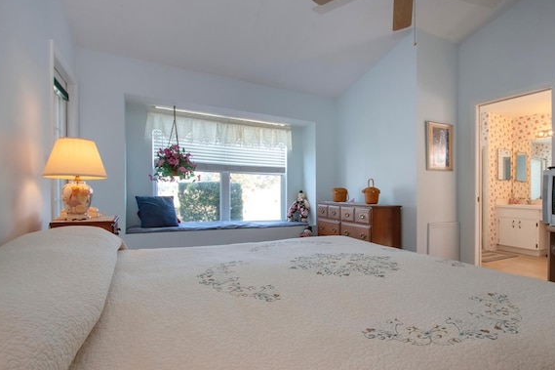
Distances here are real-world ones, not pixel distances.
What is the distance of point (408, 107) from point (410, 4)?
56.0 inches

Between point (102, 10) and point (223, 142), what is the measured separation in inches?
77.7

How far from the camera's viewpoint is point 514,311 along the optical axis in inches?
29.5

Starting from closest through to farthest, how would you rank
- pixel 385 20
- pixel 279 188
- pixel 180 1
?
pixel 180 1 < pixel 385 20 < pixel 279 188

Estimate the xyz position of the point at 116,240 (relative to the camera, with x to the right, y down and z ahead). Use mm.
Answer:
(-752, 261, 1405)

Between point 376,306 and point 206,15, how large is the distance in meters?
2.90

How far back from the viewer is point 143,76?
3286mm

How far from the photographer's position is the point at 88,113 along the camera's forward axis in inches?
120

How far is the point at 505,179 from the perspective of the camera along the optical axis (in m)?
5.01

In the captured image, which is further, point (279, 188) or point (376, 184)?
point (279, 188)

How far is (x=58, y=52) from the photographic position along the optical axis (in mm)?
2292

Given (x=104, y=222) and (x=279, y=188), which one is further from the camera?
(x=279, y=188)

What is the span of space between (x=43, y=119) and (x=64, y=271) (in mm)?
1693

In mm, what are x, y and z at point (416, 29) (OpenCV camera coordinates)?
(1539, -1720, 3238)

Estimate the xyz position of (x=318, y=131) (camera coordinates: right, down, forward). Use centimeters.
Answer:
(62, -81, 444)

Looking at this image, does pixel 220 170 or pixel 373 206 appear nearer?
pixel 373 206

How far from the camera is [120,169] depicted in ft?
10.3

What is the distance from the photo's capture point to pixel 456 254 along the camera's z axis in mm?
3585

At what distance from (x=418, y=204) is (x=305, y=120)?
1949mm

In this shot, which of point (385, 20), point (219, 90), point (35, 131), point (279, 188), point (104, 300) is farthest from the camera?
point (279, 188)

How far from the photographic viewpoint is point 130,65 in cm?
322

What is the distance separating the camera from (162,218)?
3.53m

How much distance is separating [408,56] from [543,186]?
1916mm
